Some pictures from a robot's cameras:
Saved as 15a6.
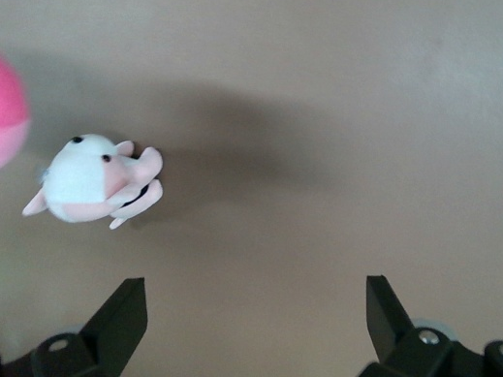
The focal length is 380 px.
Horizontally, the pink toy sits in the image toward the left.
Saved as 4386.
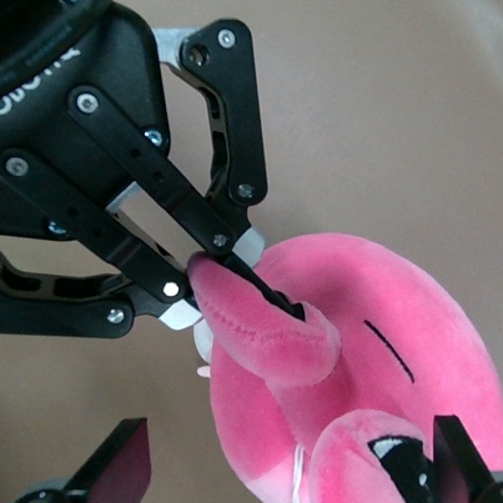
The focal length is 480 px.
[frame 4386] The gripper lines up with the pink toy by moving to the right.
